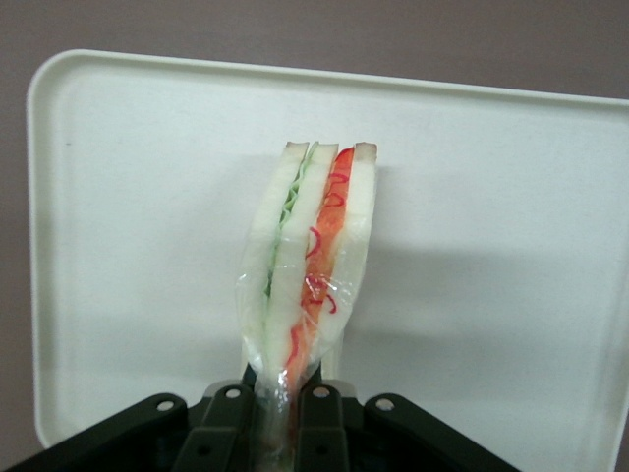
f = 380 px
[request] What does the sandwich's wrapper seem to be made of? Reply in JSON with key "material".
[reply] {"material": "clear plastic"}
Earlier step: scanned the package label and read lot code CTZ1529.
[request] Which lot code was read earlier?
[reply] Lot code CTZ1529
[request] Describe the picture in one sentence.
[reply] A black gripper holds a wrapped sandwich with green and orange-red fillings over a white tray on a brownish surface.
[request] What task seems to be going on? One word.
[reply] Grasping
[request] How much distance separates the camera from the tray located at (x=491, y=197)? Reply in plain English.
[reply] The camera is separated from the tray located at (x=491, y=197) by 0.229 m.
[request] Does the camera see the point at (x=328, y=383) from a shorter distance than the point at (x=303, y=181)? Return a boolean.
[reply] True
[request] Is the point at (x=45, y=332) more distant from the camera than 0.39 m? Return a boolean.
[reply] False
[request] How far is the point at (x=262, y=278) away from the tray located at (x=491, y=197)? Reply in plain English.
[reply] Measured in 3D, the distance from the point at (x=262, y=278) to the tray located at (x=491, y=197) is 0.160 m.
